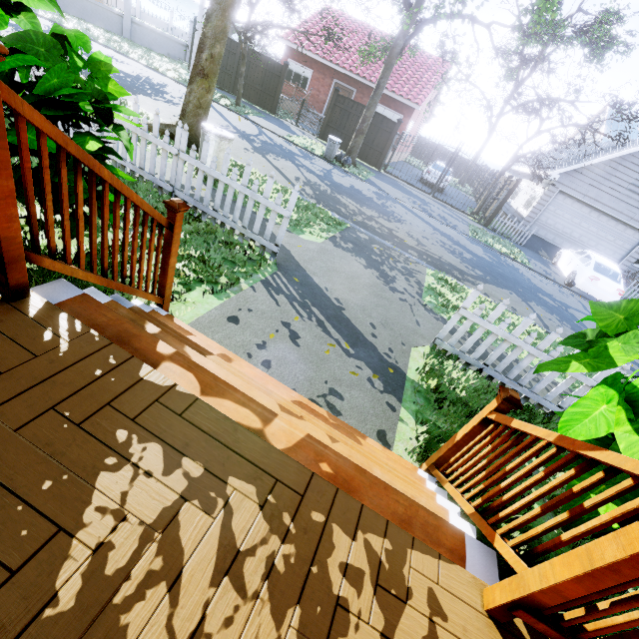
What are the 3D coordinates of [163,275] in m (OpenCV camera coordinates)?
(-1.38, -0.39, 2.83)

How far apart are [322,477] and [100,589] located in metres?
0.97

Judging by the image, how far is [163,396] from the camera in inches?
63.9

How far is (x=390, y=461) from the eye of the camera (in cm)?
248

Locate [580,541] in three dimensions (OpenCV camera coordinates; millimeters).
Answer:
(2386, 2030, 2920)

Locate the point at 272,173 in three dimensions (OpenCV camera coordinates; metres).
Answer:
(-0.66, -2.05, 4.48)

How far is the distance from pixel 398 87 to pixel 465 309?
22.1 m

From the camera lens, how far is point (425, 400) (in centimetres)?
376

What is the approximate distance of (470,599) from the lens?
145 centimetres

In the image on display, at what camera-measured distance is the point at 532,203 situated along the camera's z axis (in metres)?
18.5

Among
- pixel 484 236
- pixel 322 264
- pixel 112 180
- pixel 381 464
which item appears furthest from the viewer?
pixel 484 236

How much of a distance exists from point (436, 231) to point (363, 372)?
1033cm

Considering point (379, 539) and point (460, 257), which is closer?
point (379, 539)

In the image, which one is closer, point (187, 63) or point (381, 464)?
point (381, 464)

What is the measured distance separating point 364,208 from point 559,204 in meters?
13.7

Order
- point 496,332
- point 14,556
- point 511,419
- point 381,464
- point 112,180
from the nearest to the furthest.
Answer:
point 14,556
point 112,180
point 511,419
point 381,464
point 496,332

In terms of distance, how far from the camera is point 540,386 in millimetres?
4445

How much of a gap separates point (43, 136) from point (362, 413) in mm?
2978

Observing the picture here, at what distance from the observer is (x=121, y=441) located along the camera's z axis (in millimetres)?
1388

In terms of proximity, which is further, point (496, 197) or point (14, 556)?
point (496, 197)

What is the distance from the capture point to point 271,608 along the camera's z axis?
1.16m

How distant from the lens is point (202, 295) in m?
3.63

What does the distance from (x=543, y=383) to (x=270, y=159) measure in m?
10.2
